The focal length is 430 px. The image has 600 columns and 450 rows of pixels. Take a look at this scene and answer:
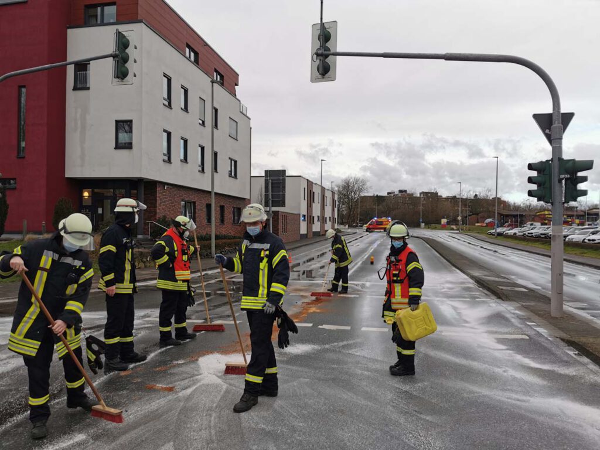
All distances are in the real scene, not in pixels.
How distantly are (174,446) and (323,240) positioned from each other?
4252cm

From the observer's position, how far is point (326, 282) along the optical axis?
13930mm

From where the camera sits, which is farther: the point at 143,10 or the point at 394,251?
the point at 143,10

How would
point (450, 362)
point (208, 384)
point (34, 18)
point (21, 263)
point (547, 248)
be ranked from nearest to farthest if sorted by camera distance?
point (21, 263) < point (208, 384) < point (450, 362) < point (34, 18) < point (547, 248)

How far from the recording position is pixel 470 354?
6.11 metres

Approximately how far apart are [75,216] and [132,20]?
67.3ft

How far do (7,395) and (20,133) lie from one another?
67.9 ft

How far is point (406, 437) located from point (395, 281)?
2118 millimetres

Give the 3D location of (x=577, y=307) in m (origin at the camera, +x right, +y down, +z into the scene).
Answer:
(6.68, 1.98, 10.39)

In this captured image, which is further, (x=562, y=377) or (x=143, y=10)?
(x=143, y=10)

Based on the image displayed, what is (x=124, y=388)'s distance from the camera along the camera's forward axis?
4.67 m

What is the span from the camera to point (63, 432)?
366 centimetres

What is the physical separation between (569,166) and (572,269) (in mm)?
15399

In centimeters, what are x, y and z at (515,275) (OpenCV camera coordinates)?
(842, 198, 1686)

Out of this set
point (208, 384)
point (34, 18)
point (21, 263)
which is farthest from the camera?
point (34, 18)

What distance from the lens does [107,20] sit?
2219 cm

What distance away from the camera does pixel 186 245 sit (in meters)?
6.66

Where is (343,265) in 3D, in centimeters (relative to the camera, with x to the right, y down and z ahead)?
(122, 112, 1206)

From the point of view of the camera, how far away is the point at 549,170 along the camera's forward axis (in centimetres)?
863

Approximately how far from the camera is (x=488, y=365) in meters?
5.62

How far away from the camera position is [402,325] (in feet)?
16.5

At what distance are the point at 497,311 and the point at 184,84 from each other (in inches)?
852

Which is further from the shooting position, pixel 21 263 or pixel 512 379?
pixel 512 379
